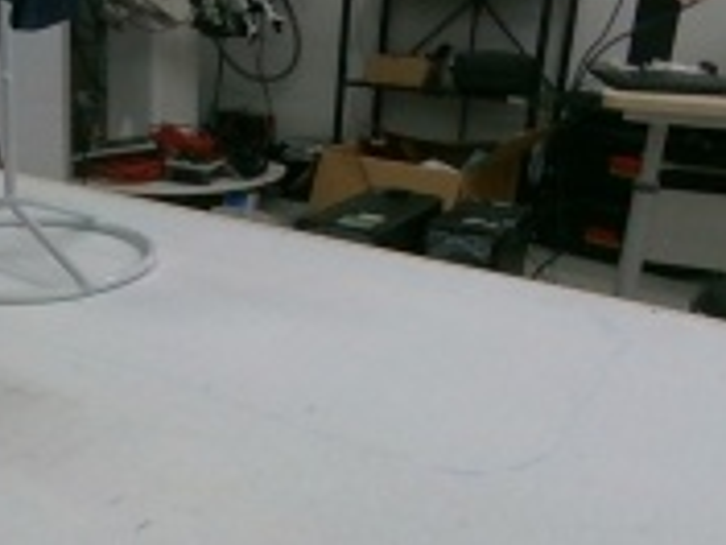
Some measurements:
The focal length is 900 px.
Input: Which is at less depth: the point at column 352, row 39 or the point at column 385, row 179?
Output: The point at column 385, row 179
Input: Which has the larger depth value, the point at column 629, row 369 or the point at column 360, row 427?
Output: The point at column 629, row 369
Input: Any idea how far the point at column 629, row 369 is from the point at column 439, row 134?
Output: 3.07 meters
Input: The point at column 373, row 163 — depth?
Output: 2.79 meters
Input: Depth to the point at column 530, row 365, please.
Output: 0.36 meters
